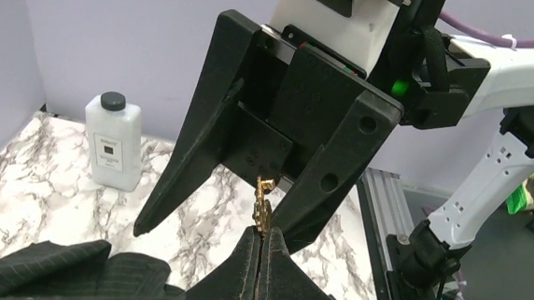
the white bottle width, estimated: 0.079 m
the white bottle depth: 0.568 m
